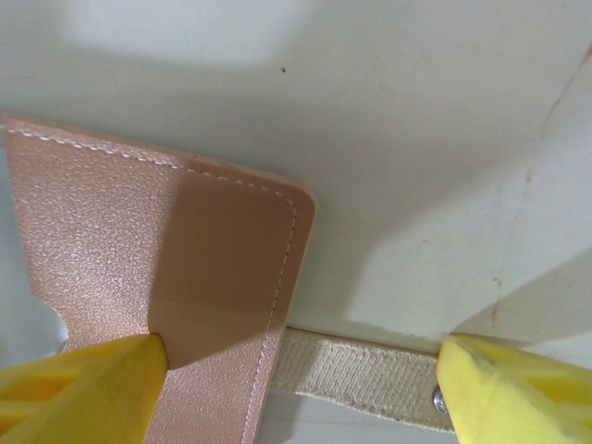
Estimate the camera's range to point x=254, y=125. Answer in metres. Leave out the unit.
0.067
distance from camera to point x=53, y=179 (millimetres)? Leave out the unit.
72
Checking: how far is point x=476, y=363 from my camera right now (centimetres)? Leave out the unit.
7.6
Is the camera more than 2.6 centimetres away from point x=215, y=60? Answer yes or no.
Yes
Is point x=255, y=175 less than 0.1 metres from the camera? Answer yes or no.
Yes
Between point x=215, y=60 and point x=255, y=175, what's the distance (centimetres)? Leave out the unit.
2.1
